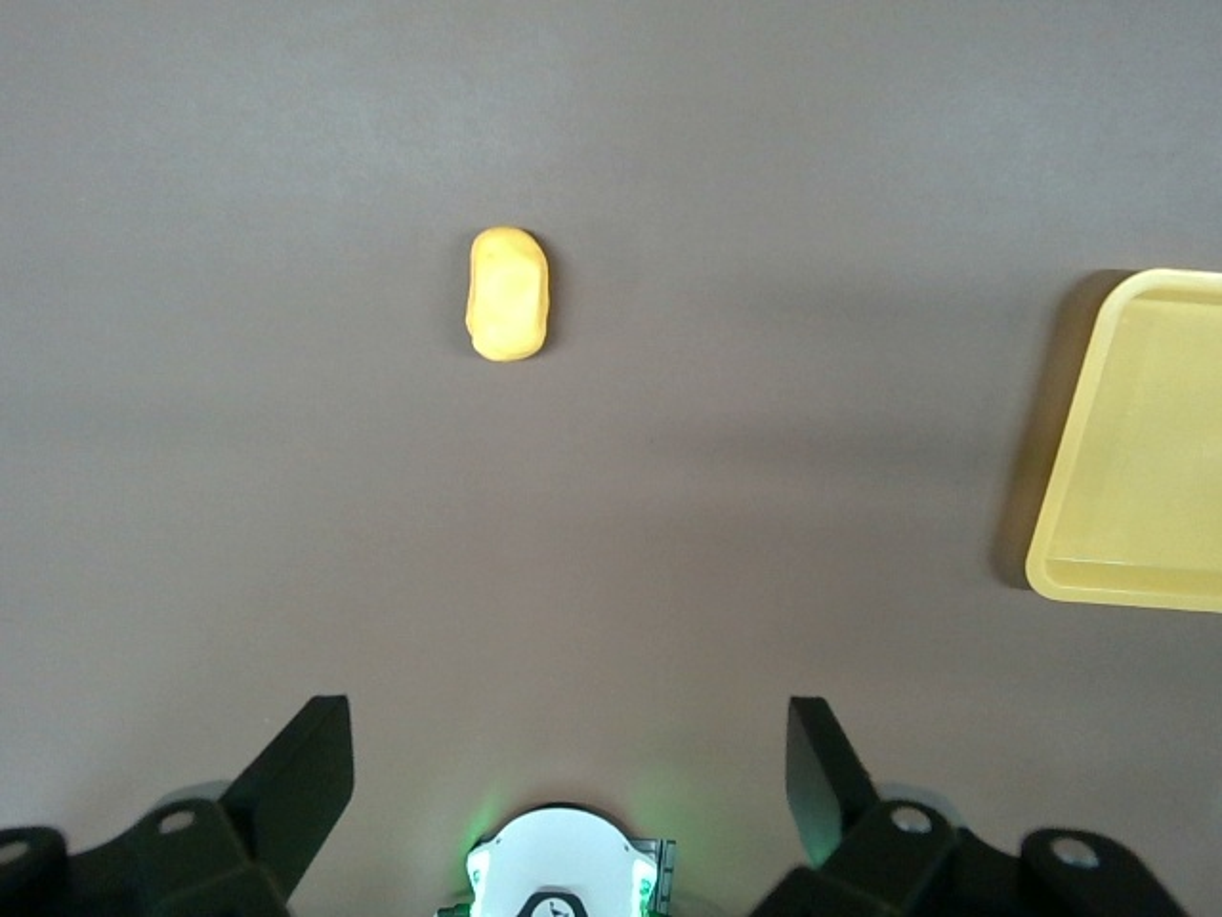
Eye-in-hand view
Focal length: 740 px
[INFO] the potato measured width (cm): 6
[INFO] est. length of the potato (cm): 9
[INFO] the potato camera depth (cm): 50
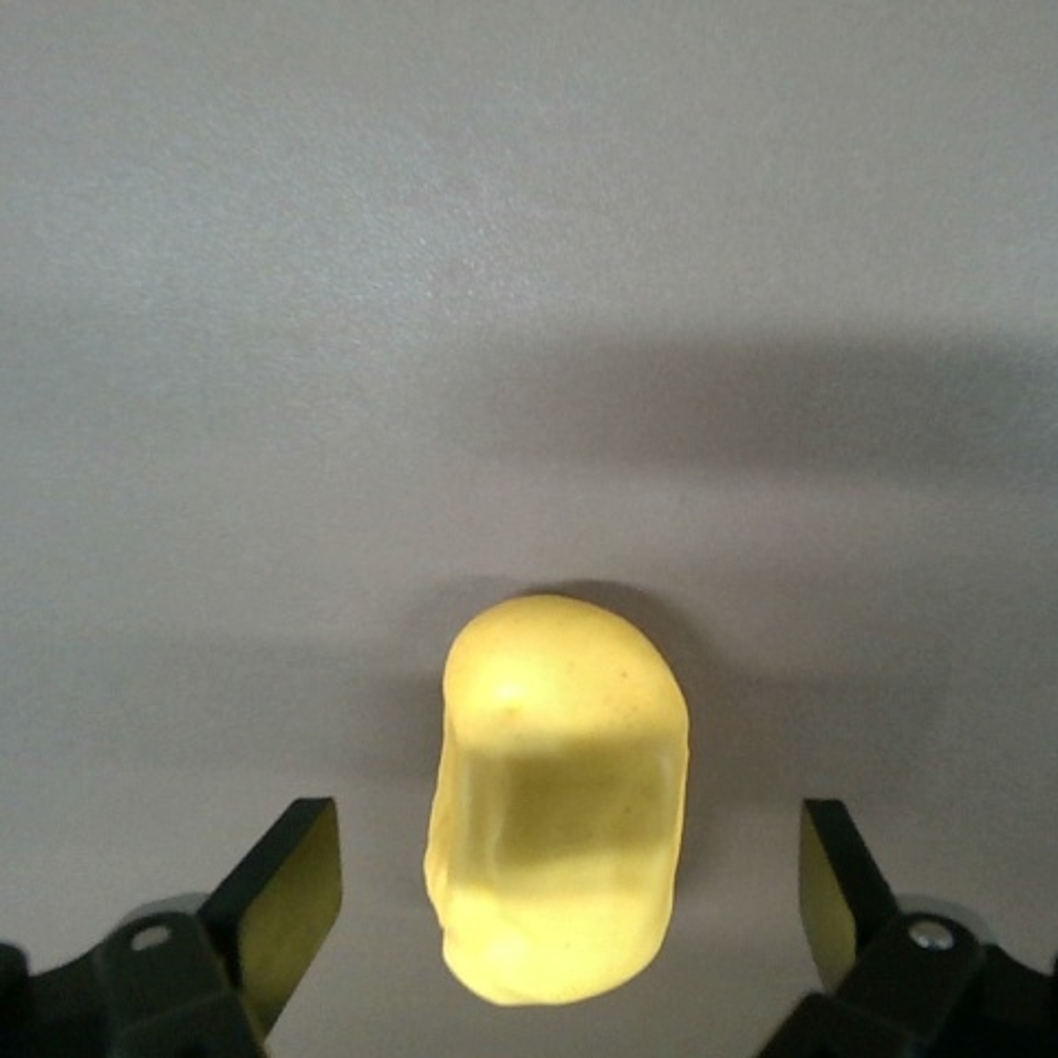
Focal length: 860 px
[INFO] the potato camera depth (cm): 16
